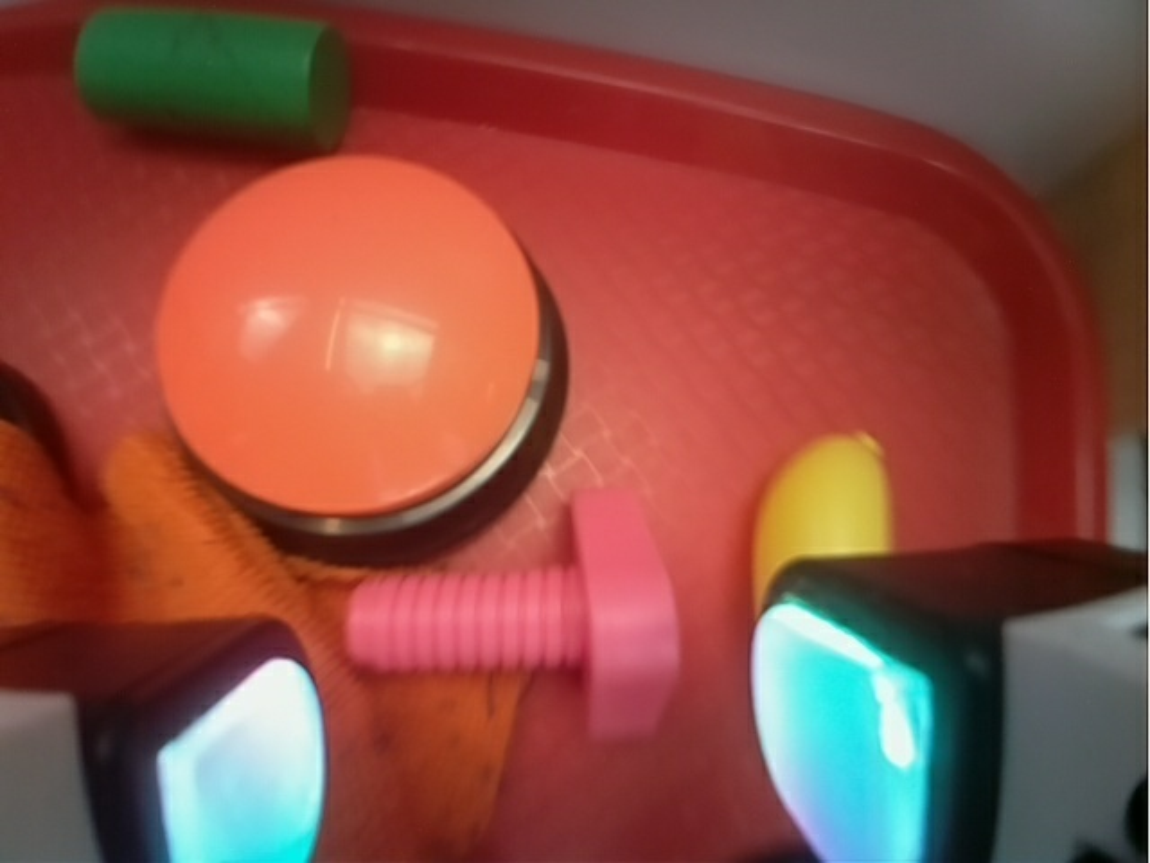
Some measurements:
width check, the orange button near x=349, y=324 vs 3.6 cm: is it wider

yes

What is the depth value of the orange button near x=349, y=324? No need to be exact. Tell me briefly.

The orange button near x=349, y=324 sits 10 cm from the camera.

